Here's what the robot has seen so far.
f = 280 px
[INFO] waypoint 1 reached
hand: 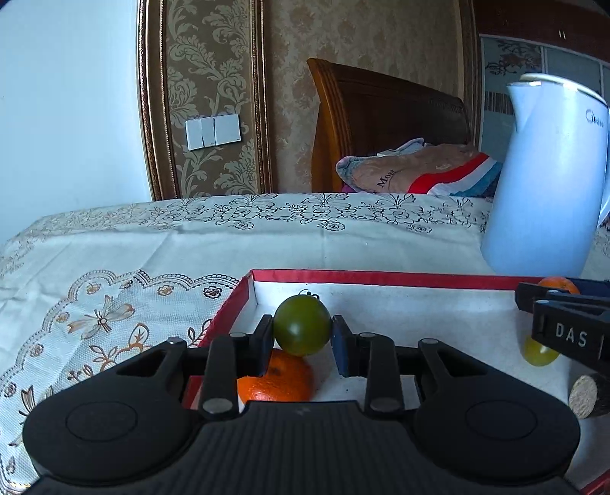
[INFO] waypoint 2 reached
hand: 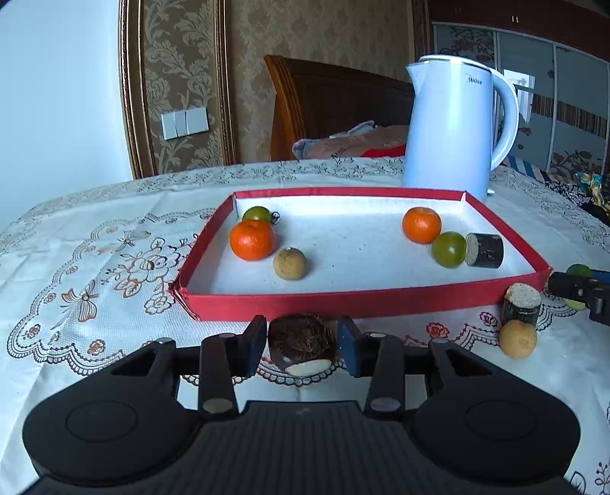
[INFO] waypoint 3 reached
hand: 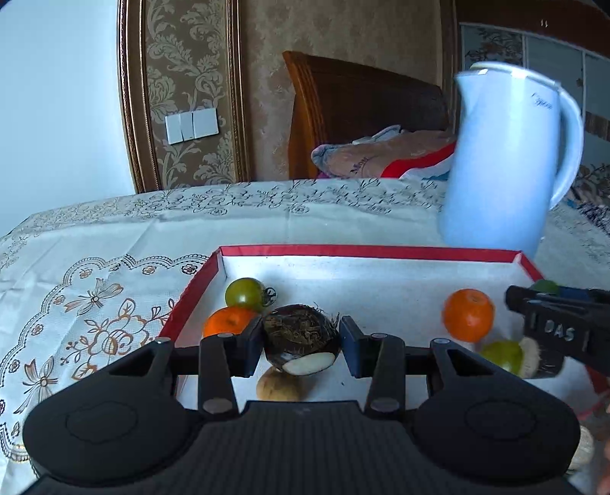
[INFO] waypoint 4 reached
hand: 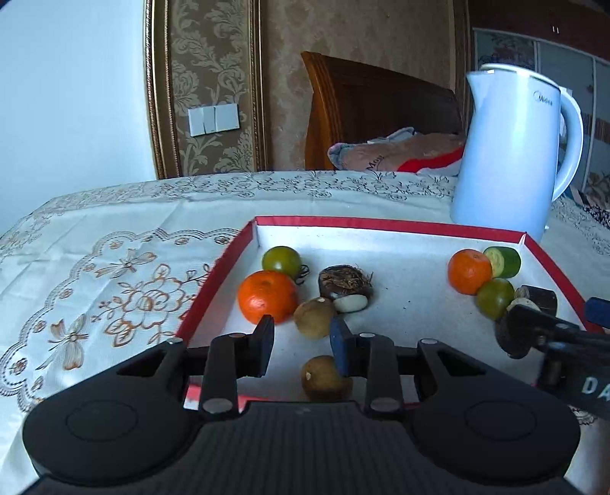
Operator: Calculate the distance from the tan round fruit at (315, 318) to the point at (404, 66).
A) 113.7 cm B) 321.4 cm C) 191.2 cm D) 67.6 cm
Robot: C)
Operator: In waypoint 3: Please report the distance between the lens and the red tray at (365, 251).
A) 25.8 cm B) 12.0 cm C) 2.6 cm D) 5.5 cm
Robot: A)
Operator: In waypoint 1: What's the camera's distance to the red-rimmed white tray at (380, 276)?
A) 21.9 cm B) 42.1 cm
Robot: A)
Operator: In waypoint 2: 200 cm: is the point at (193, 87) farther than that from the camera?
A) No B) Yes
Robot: A)
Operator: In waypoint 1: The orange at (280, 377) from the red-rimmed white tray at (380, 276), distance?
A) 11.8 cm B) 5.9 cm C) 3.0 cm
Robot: A)
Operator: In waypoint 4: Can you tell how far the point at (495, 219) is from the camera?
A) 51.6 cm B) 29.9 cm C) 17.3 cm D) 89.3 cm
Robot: B)
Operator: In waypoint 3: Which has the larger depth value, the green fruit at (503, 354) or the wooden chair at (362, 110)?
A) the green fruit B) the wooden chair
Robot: B)
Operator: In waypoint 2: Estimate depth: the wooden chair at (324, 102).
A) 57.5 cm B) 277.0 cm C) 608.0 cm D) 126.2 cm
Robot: D)
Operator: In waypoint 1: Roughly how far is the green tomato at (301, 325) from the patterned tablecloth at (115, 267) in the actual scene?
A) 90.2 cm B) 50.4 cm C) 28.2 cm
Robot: C)
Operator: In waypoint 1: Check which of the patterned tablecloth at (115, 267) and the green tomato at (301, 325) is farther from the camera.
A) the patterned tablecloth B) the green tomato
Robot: A)
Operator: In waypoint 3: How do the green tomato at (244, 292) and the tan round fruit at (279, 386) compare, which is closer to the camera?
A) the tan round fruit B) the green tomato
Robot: A)
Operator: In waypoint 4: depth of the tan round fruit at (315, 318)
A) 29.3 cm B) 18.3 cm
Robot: B)
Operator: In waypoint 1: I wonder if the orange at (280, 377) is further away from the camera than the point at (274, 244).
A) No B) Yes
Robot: A)
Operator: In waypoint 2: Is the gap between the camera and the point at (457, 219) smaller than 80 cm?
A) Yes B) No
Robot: A)
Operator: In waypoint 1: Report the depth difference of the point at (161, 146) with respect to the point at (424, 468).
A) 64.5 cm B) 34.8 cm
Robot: A)
